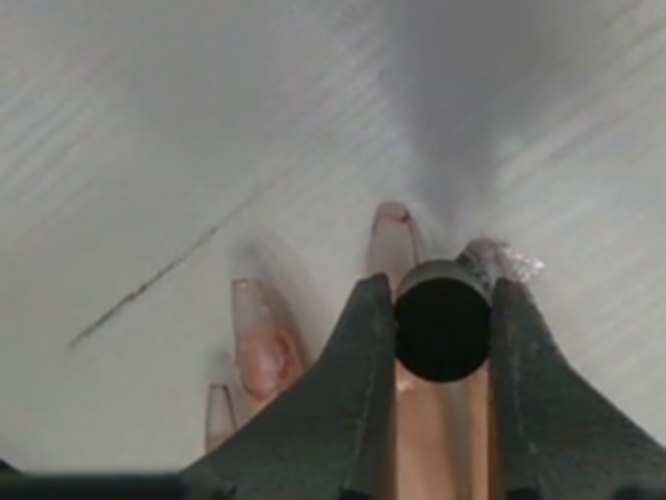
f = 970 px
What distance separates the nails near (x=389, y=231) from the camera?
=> 0.171 m
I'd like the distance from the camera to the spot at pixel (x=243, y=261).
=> 0.183 m
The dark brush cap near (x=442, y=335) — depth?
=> 0.147 m
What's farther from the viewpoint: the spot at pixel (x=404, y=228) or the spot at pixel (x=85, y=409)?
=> The spot at pixel (x=85, y=409)
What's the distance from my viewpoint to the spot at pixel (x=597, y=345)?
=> 0.179 m
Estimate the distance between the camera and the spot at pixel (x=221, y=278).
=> 0.186 m
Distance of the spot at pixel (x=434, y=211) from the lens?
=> 0.168 m
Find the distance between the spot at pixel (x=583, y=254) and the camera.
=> 0.168 m
